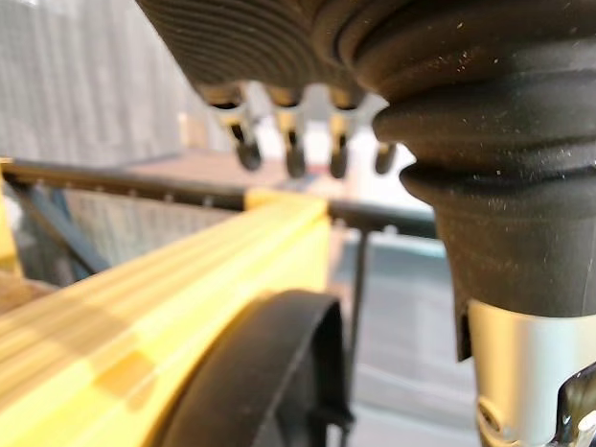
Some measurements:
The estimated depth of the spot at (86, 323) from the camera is 4.6 inches.
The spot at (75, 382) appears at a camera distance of 3.7 inches.
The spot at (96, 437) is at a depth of 3.9 inches.
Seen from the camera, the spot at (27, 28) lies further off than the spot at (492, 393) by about 24.2 inches.
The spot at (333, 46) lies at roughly 2.7 inches from the camera.
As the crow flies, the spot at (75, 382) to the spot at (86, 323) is 1.1 inches.
